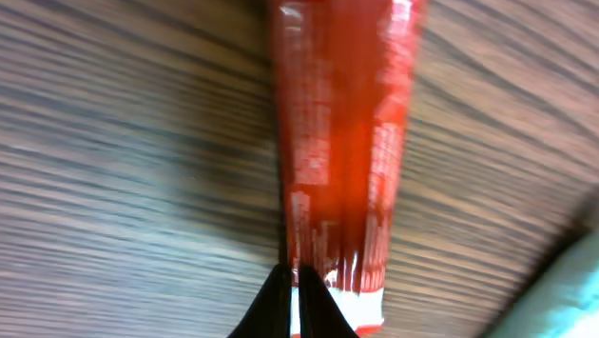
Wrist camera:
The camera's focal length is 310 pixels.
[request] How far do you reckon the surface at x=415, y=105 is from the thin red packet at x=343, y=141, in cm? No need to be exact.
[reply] Straight line: 2 centimeters.
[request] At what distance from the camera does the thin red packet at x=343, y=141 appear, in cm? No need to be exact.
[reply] Somewhere near 8 centimeters.
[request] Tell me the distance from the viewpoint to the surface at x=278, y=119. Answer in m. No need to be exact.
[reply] Close to 0.08 meters.
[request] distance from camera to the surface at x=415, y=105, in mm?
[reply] The depth is 80 millimeters.
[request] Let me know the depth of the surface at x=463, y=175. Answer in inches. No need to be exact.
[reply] Close to 4 inches.
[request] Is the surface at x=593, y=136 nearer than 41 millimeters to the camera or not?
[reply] no
